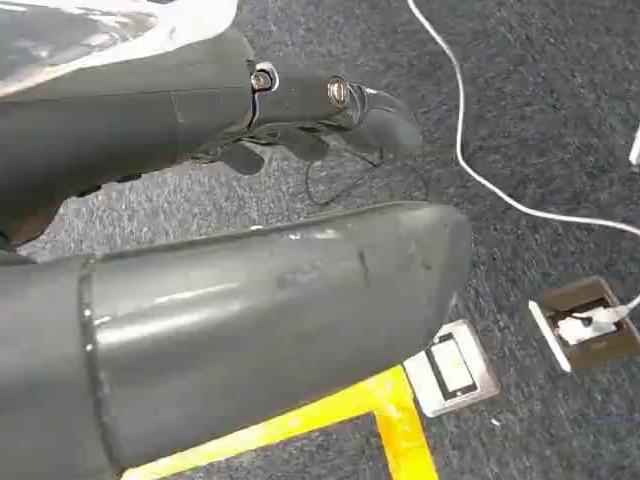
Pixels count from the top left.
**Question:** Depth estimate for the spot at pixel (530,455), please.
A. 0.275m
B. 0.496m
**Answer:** B

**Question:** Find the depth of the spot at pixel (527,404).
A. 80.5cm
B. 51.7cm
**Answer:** B

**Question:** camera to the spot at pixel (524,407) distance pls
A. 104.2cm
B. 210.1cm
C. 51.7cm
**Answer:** C

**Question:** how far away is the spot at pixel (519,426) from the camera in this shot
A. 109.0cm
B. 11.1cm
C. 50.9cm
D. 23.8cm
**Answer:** C

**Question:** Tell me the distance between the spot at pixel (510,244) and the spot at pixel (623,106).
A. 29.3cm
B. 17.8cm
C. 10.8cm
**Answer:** A

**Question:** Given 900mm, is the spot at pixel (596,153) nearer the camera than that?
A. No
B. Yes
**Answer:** B

